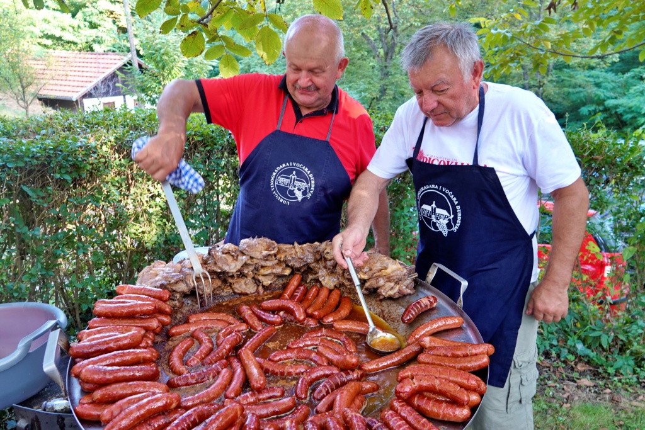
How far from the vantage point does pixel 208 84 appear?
4.03 meters

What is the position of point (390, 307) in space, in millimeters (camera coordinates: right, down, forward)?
(504, 683, 3248)

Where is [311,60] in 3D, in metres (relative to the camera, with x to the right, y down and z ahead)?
(-0.09, -1.28, 3.65)

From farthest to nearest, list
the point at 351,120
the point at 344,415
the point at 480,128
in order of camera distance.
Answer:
the point at 351,120 > the point at 480,128 > the point at 344,415

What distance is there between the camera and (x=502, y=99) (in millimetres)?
3219

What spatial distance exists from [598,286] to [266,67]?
2294cm

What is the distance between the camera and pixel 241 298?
338cm

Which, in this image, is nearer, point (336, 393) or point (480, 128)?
point (336, 393)

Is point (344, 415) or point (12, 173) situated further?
point (12, 173)

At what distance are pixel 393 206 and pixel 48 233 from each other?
15.2 ft

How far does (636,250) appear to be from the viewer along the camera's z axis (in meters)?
5.77

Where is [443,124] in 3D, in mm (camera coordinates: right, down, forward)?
(910, -684, 3322)

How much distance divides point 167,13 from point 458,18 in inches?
855

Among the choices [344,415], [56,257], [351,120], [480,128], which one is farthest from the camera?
[56,257]

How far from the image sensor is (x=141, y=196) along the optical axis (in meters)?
6.06

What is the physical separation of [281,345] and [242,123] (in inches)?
84.6

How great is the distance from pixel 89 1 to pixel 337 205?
3218cm

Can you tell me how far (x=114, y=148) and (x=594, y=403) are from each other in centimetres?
685

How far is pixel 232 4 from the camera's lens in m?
3.78

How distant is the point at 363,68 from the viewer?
73.7 feet

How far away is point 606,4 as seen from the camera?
5.46 meters

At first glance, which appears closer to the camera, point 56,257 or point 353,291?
point 353,291

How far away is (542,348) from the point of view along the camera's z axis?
630 cm
